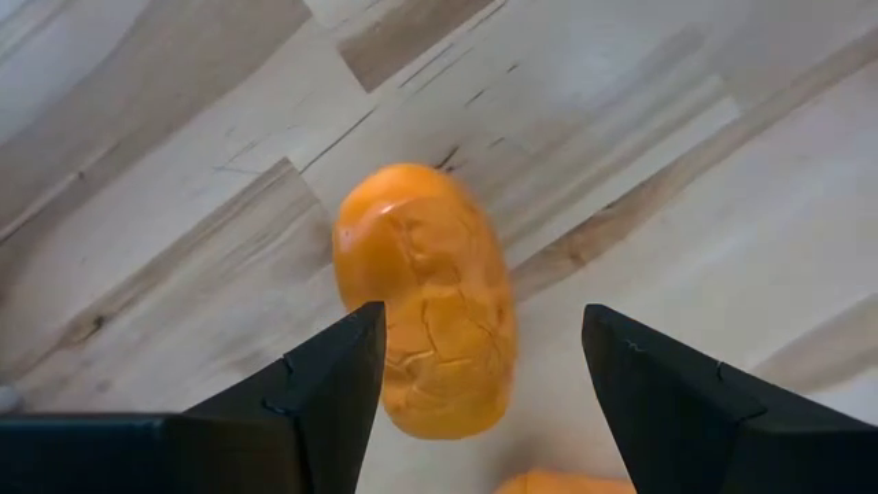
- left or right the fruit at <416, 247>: left
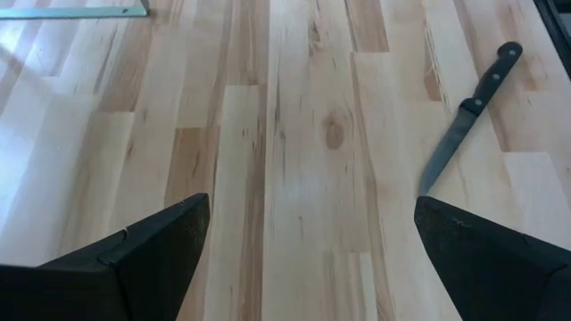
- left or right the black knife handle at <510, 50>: right
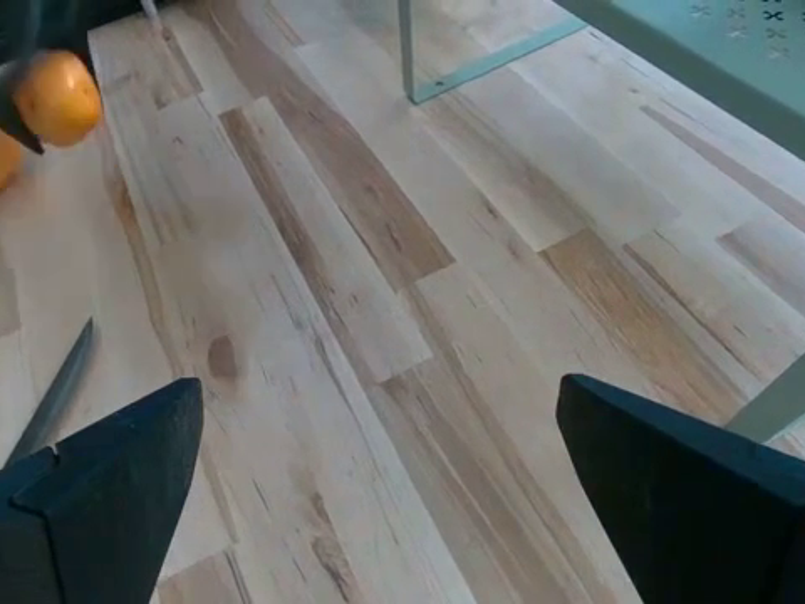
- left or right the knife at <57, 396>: left
